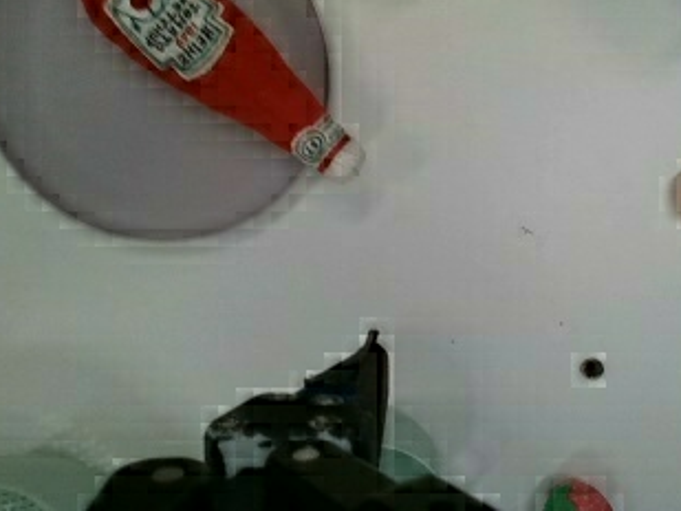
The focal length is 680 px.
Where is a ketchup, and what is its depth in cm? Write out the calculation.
Pixel: (175, 23)
Edge pixels: (201, 102), (255, 27)
Span in the image = √((255 − 201)² + (102 − 27)²) = 92 px
Actual span ≈ 5.4 cm
Distance from the camera = focal length × actual span / span in the image = 680 × 5.4 / 92 = 39.9 cm
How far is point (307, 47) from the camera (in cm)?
43.2
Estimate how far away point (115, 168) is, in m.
0.44
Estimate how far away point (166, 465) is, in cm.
9.6
